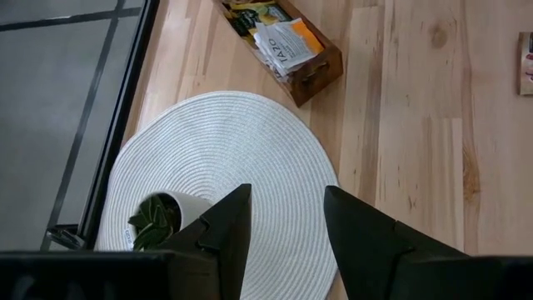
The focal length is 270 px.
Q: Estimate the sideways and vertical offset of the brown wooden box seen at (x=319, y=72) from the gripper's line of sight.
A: Right 5.2cm, then up 3.5cm.
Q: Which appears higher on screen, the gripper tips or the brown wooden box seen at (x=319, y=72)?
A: The brown wooden box seen at (x=319, y=72).
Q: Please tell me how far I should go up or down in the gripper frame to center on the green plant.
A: Down 11.9cm.
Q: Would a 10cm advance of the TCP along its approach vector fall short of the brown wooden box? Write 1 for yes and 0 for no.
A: 1
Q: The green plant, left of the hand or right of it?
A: Left.
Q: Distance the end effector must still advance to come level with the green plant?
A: ~15.9cm.
